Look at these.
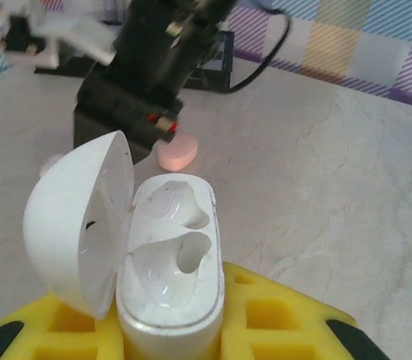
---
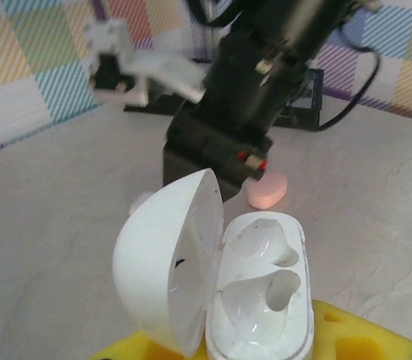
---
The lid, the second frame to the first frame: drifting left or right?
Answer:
Left
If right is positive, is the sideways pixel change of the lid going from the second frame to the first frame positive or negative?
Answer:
Negative
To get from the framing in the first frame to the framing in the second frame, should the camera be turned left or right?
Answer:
Left
